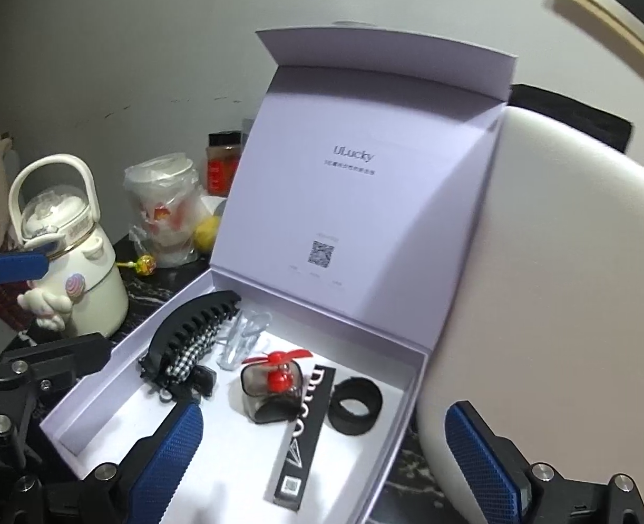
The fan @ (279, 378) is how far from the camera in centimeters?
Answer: 22.1 cm
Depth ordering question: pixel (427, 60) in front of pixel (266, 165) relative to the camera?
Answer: yes
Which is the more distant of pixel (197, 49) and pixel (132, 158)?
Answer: pixel (132, 158)
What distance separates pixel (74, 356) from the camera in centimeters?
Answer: 9.8 cm
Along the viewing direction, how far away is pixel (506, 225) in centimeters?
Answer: 16.5 cm
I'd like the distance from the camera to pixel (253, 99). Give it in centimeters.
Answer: 46.4 cm
